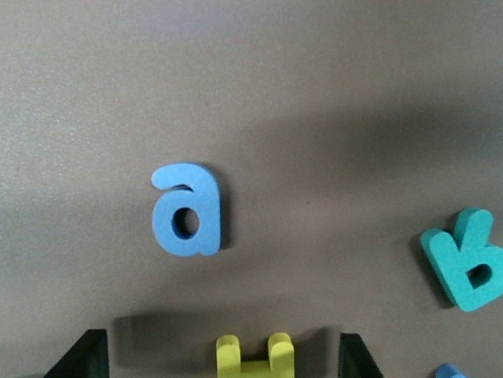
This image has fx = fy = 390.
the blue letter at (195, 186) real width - 2.3cm
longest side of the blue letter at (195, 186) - 3.2cm
